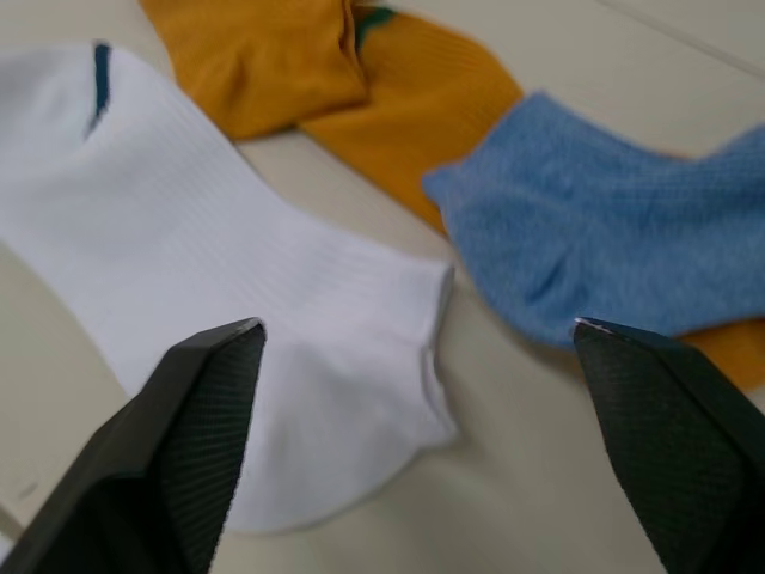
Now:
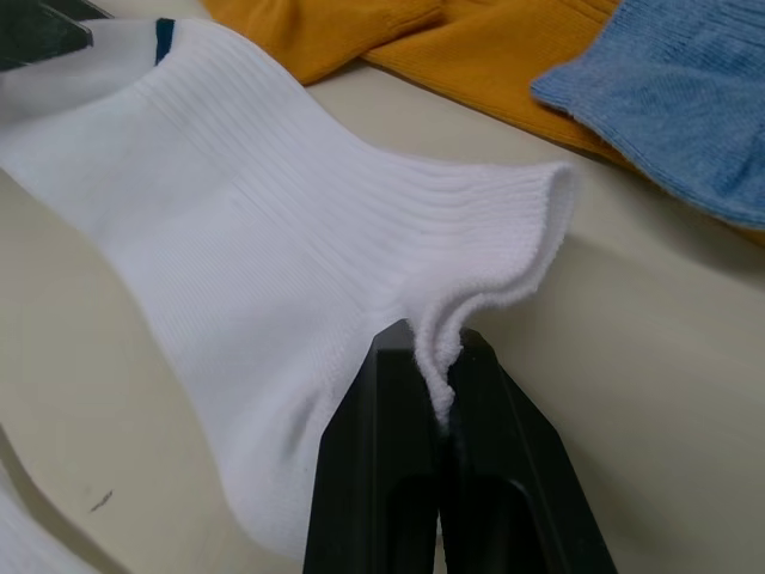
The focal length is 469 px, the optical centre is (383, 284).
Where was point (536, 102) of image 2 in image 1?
[421, 193]
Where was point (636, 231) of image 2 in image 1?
[477, 313]
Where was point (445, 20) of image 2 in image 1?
[367, 103]
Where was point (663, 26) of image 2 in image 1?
[522, 152]
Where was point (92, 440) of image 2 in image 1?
[25, 436]
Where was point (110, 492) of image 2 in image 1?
[37, 480]
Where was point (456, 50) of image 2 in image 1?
[369, 135]
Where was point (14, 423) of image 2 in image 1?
out of view
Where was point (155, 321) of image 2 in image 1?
[89, 341]
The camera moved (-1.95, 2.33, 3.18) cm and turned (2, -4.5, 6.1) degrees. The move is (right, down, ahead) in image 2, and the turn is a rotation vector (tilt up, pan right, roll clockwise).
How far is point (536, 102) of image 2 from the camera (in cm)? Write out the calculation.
Same point in image 1: (421, 193)
Lens distortion: small
Without the rotation = (421, 193) rotated by (-2, 4.5, -6.1) degrees = (449, 204)
Disparity in y = 204 - 102 = 102 px
Pixels from centre = 204 - 284 = -80 px
Depth = (focal length × move down - pixels from centre × move ahead) / disparity = (469 × 2.33 - (-80) × 3.18) / 102 = (1092.77 - (-254.4)) / 102 = 1347.17 / 102 = 13.2 cm
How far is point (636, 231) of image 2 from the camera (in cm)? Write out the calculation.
Same point in image 1: (477, 313)
Lens distortion: small
Without the rotation = (477, 313) rotated by (-2, 4.5, -6.1) degrees = (520, 318)
Disparity in x = 520 - 636 = -116 px
Pixels from centre = 520 - 383 = 137 px
Depth = (focal length × move right - pixels from centre × move ahead) / disparity = (469 × (-1.95) - 137 × 3.18) / (-116) = (-914.55 - 435.66) / (-116) = -1350.21 / (-116) = 11.6 cm
